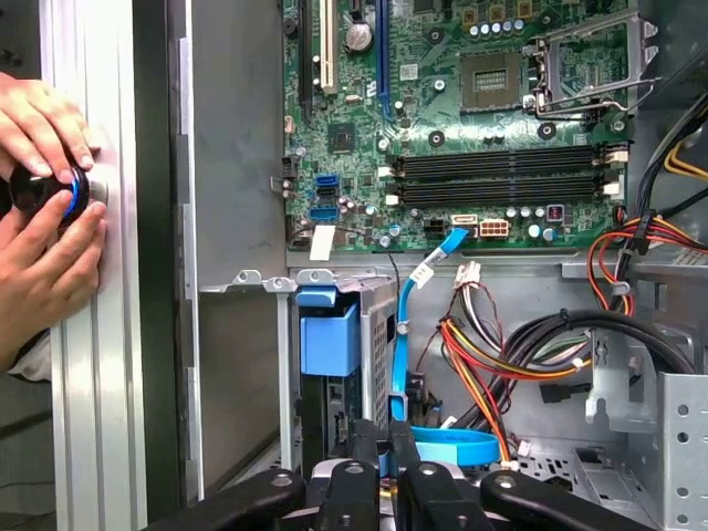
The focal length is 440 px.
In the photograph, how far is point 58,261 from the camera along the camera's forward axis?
1.292 ft

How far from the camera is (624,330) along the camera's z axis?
0.236 m

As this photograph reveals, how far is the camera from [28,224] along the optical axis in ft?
1.298

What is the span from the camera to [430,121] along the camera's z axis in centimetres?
32.7

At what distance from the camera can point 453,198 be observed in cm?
31.8

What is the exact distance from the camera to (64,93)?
0.428 m

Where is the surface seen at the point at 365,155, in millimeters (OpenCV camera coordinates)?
(9, -90, 340)

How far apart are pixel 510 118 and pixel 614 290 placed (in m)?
0.138

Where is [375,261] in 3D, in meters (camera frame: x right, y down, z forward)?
(0.017, -0.008, 0.346)

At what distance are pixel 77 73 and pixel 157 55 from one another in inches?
12.31

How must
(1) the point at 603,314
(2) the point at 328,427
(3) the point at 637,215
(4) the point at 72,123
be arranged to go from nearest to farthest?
(2) the point at 328,427
(1) the point at 603,314
(3) the point at 637,215
(4) the point at 72,123

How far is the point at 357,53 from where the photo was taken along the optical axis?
1.111ft

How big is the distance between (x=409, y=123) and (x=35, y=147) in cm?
33.0

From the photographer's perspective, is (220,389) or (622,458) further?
(622,458)

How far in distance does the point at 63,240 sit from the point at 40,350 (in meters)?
0.450

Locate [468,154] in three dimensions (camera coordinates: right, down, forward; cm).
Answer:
(8.3, -8.5, 31.5)

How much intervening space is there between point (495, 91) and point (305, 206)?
0.165m

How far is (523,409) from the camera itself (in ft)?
1.085

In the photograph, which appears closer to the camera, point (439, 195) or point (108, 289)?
point (439, 195)

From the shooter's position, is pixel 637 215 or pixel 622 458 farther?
pixel 622 458

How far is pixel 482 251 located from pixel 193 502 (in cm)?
24.7

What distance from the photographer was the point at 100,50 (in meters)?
0.424

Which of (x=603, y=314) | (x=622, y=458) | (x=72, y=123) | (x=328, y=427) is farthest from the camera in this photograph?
(x=72, y=123)
